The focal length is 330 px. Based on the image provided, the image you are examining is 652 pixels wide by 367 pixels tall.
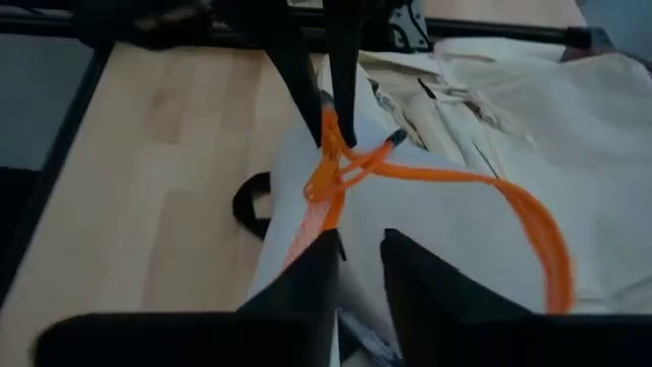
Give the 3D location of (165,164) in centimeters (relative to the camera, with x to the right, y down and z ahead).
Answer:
(-18.7, -2.4, 38.1)

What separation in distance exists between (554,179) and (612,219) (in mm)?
66

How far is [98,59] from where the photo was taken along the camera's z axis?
44.3cm

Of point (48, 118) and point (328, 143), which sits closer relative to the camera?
point (328, 143)

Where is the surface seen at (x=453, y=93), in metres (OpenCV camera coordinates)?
(0.154, -0.112, 0.403)

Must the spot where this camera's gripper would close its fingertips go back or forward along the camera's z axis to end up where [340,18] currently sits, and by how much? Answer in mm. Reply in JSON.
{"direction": "forward", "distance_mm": 32}

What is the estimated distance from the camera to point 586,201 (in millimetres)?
360

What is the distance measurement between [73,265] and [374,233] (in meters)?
0.30

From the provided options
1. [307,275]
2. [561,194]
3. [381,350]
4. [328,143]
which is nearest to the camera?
[307,275]

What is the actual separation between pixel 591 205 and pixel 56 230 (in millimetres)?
567

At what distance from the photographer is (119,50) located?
45.3 centimetres

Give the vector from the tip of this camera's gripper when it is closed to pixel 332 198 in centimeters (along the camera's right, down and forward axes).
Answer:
(-0.8, -1.2, 5.0)

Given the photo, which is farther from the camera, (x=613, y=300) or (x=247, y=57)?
(x=247, y=57)

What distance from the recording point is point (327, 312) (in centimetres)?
6.4

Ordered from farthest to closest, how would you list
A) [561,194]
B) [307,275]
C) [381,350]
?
1. [561,194]
2. [381,350]
3. [307,275]

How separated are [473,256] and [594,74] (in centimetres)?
28.4

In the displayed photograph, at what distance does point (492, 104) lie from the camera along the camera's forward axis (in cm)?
40.7

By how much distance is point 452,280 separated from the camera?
69 millimetres

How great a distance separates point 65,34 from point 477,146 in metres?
0.57

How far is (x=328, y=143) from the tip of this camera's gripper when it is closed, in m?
0.06

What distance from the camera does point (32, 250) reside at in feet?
1.07

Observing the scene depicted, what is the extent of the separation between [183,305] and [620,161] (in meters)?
0.49

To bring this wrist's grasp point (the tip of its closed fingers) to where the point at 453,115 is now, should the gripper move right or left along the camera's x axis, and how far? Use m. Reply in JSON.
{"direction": "right", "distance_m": 0.131}

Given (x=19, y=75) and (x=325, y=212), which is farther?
(x=19, y=75)

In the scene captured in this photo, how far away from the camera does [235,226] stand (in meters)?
0.35

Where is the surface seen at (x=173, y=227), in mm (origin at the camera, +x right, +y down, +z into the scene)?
(-163, 45, 349)

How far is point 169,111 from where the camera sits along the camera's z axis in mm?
414
